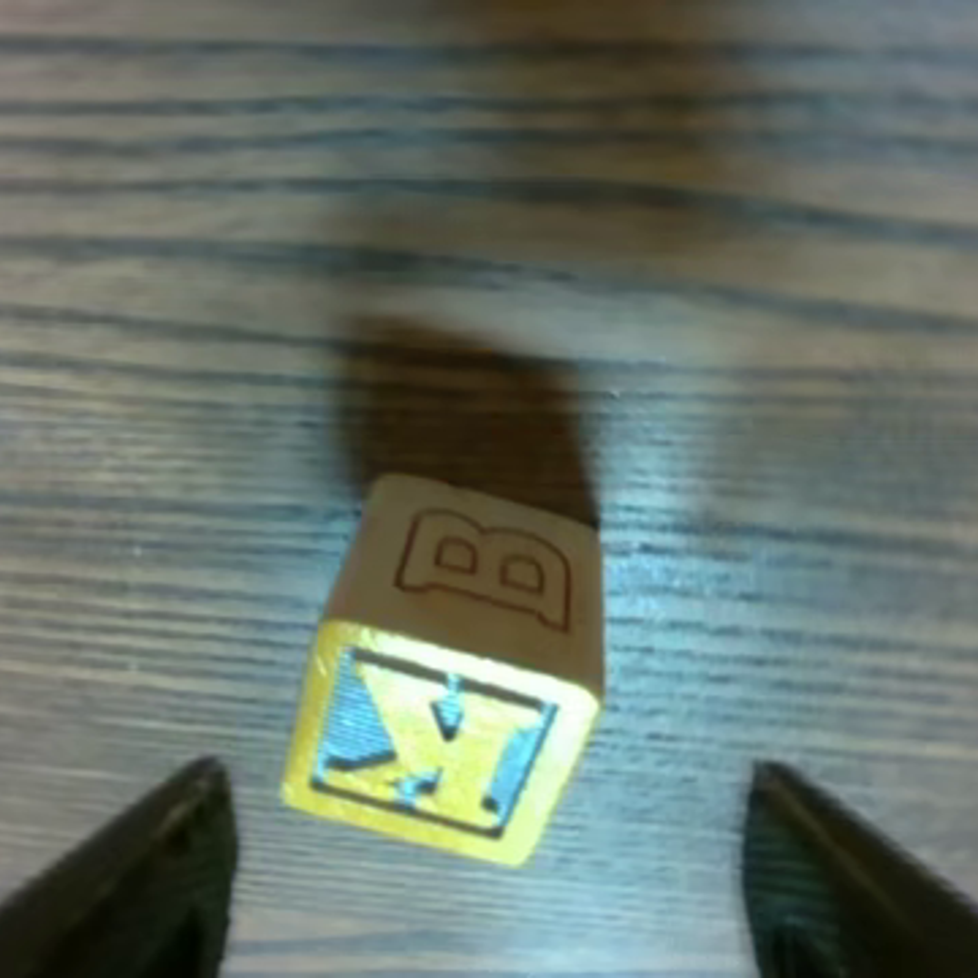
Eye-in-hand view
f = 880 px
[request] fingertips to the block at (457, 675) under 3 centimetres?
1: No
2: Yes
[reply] 2
